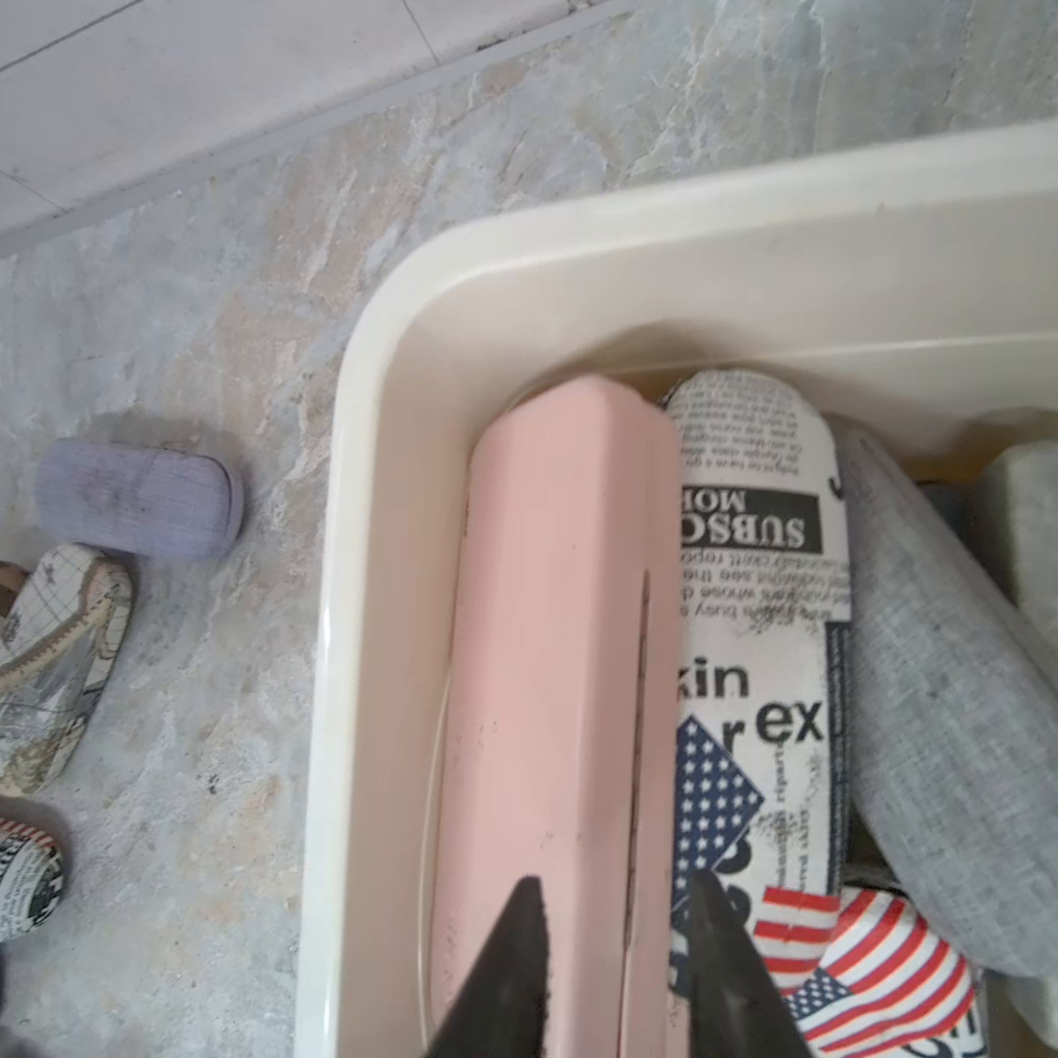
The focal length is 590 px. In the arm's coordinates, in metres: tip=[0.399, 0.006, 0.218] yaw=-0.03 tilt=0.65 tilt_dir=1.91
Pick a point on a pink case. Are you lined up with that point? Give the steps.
Pink case: at (560, 639)
Where the gripper would land, going straight down: (662, 825)
Offset right in the picture ≈ -0.021 m
Offset up in the picture ≈ 0.039 m
Picture right, in the arm's axes = (cos(yaw), sin(yaw)) = (cos(-0.03), sin(-0.03)) = (1.000, -0.030)
Picture up, in the arm's axes = (-sin(yaw), cos(yaw)) = (0.030, 1.000)
Move = offset right · picture right + offset up · picture up = -0.021 · (1.000, -0.030) + 0.039 · (0.030, 1.000) = (-0.020, 0.040) m
Goal = tip + move = (0.399, 0.006) + (-0.020, 0.040) = (0.379, 0.046) m
Length of the move = √((-0.020)² + 0.040²) = 0.045 m
Lined up (within 0.02 m)? 0.045 ≥ 0.02, so no
